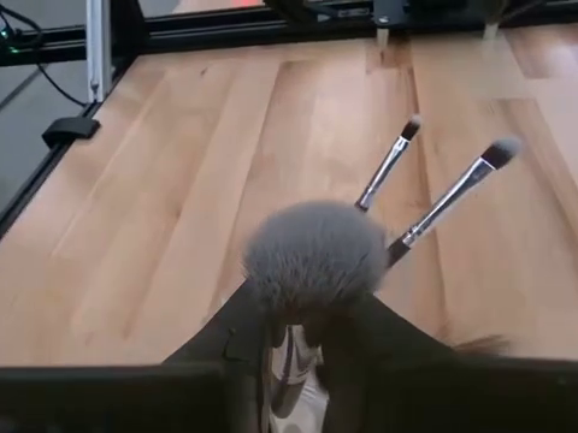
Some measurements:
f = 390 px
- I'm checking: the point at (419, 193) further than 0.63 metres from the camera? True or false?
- false
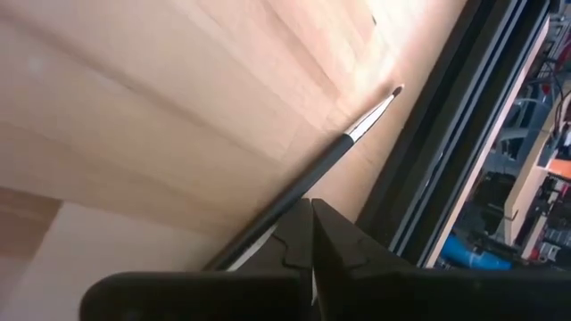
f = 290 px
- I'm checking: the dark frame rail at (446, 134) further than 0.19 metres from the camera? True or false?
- false
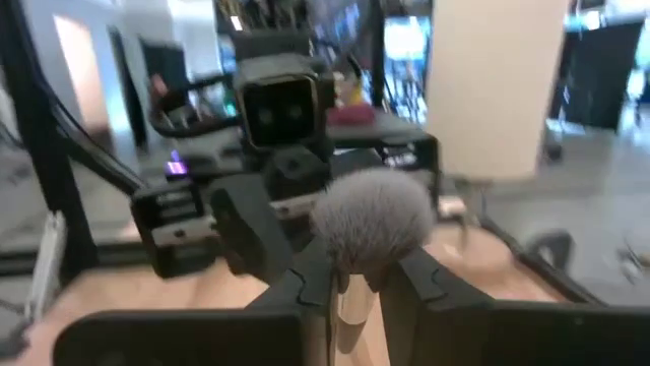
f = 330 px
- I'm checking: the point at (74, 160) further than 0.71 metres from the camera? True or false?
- false
